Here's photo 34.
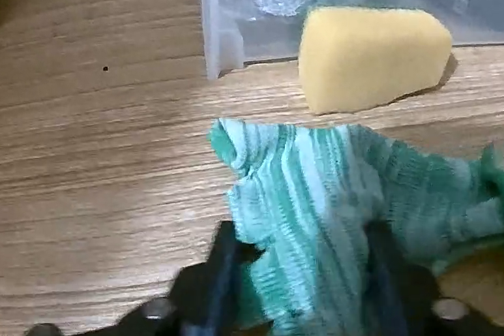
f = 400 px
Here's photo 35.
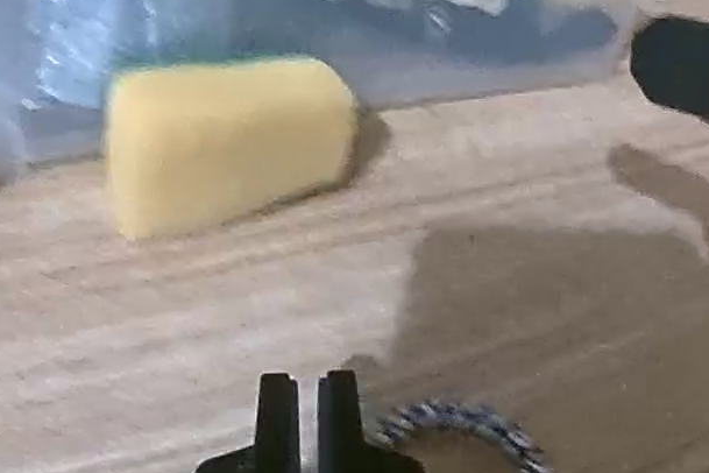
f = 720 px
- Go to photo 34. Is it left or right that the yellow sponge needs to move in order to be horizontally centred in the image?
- Left
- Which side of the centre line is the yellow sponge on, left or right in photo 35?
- Left
